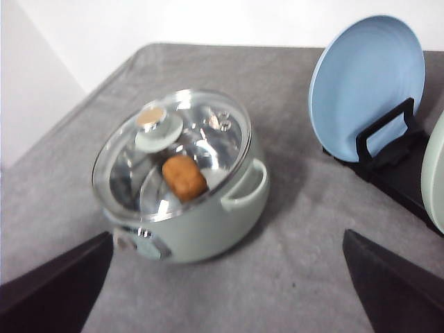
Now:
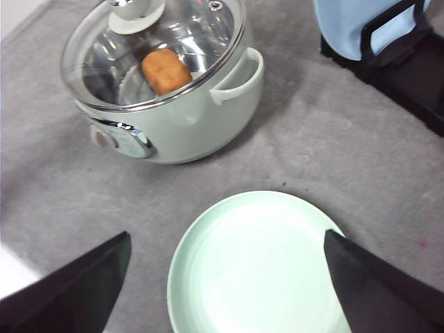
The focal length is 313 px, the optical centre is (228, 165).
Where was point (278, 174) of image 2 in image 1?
[288, 274]
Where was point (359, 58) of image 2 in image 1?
[357, 160]
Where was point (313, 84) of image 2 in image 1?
[317, 182]
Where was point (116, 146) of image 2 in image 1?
[135, 248]
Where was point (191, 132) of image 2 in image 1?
[203, 236]
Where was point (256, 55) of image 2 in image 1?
[261, 166]
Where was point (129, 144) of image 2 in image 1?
[147, 247]
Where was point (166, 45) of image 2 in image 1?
[182, 147]
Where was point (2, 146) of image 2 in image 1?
[32, 239]
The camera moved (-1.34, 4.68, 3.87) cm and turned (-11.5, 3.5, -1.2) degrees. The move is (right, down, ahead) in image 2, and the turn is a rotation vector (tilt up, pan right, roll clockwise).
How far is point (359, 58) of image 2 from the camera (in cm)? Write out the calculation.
Match in image 1: (357, 160)
Lens distortion: small
With the camera's turn undone = (357, 160) rotated by (11.5, -3.5, 1.2) degrees = (338, 99)
Parallax in y = 99 - 58 = 41 px
Pixels from centre = 99 - 165 = -66 px
Depth = (focal length * move down - pixels from centre * move ahead) / parallax = (313 * 4.68 - (-66) * 3.87) / 41 = (1464.84 - (-255.42)) / 41 = 1720.26 / 41 = 42.0 cm
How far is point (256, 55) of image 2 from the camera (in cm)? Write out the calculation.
Match in image 1: (261, 166)
Lens distortion: small
With the camera's turn undone = (261, 166) rotated by (11.5, -3.5, 1.2) degrees = (243, 103)
Parallax in y = 103 - 55 = 48 px
Pixels from centre = 103 - 165 = -62 px
Depth = (focal length * move down - pixels from centre * move ahead) / parallax = (313 * 4.68 - (-62) * 3.87) / 48 = (1464.84 - (-239.94)) / 48 = 1704.78 / 48 = 35.5 cm
